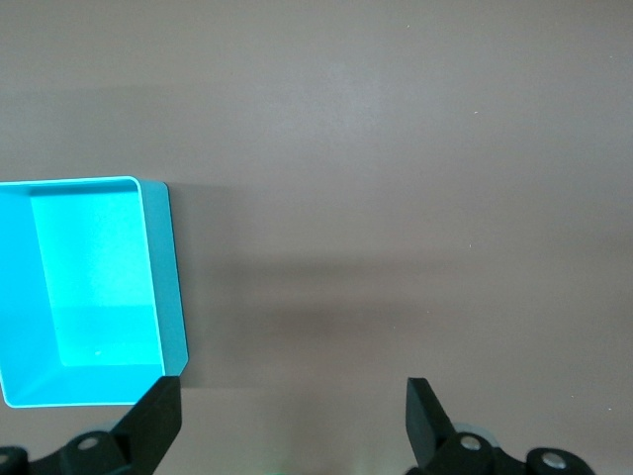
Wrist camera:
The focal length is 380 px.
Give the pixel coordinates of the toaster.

Not in this picture

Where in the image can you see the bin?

x=168, y=277

